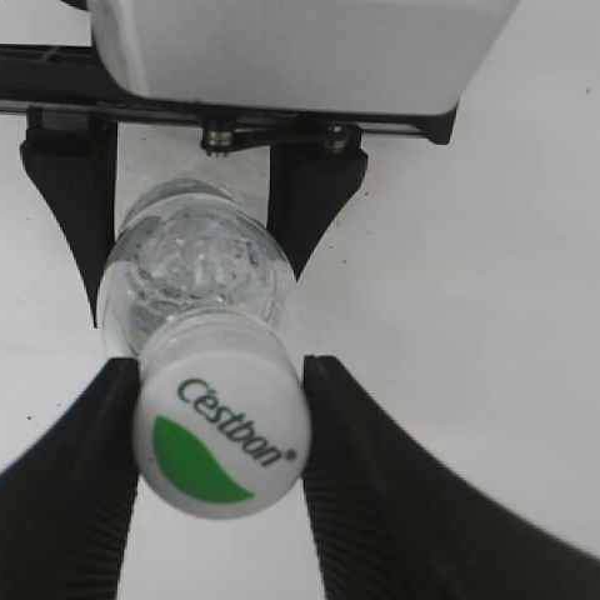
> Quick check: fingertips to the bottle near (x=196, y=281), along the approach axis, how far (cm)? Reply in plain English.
The forward distance from the fingertips along the approach axis to the bottle near (x=196, y=281) is 3.8 cm.
